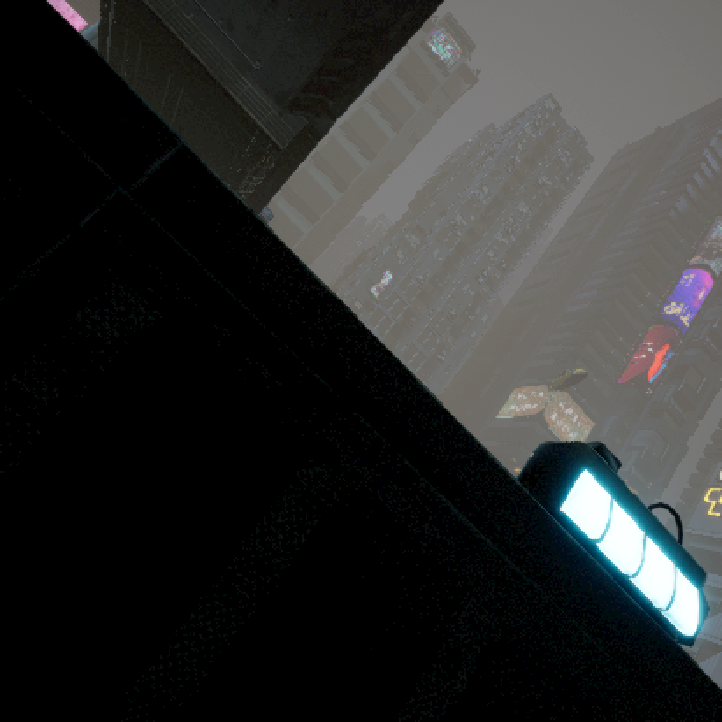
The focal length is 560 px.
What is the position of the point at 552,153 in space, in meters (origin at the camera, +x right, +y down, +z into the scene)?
(26.28, -28.71, 83.77)

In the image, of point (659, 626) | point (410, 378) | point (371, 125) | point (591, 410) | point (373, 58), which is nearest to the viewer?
point (410, 378)

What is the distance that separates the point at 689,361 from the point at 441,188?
140ft

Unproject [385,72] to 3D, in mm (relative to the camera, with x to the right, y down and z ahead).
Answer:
(2877, -38124, 78063)

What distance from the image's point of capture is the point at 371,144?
72688 mm

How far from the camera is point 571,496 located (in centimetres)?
276

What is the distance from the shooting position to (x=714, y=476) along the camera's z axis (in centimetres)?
7391

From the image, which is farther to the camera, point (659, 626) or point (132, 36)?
point (132, 36)

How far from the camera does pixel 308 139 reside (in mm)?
12851

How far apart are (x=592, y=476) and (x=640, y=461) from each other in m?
83.3

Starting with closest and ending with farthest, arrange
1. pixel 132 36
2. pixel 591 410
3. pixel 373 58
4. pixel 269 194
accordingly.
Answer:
pixel 373 58, pixel 132 36, pixel 269 194, pixel 591 410

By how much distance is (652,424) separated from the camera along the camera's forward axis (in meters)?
80.4

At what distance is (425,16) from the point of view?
10.5 metres

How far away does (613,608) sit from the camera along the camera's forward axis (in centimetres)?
283

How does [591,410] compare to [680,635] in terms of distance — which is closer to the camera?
[680,635]

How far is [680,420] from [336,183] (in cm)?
5644

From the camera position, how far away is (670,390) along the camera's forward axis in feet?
272

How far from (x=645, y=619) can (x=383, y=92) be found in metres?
79.7

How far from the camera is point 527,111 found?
275 ft

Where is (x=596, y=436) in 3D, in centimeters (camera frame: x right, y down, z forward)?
(3246, 1077, 8182)

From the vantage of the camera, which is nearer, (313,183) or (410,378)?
(410,378)

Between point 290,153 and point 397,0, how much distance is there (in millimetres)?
4173

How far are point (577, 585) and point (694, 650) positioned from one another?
238 ft
